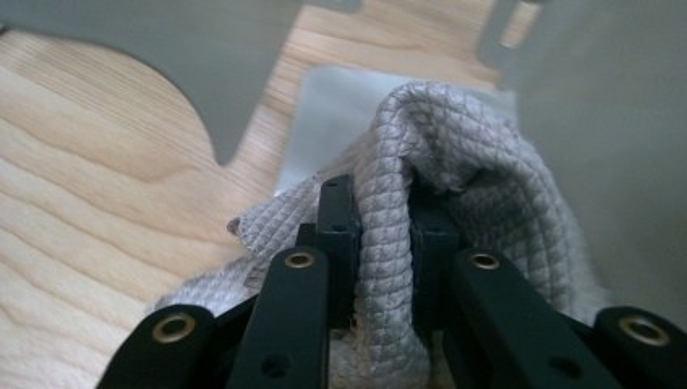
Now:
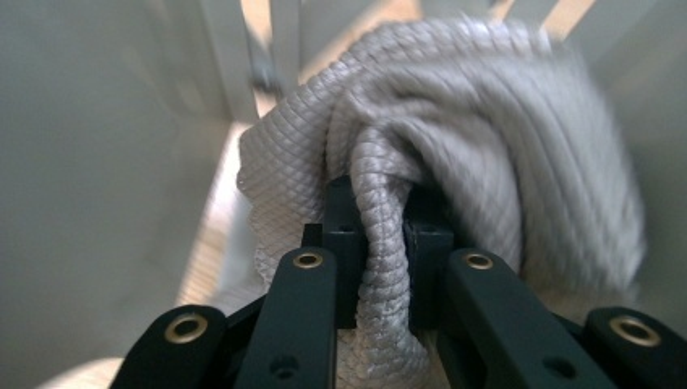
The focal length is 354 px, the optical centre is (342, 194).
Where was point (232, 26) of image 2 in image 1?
out of view
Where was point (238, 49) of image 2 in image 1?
out of view
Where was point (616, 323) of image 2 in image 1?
on the gripper
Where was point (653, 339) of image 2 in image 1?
on the gripper
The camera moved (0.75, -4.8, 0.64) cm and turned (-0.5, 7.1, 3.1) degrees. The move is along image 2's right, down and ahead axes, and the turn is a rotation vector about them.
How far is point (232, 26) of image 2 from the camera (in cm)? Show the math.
Same point in image 1: out of view, so can't triangulate
Estimated depth: about 17.3 cm
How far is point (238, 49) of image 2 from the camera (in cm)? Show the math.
Same point in image 1: out of view, so can't triangulate
Estimated depth: about 16.8 cm
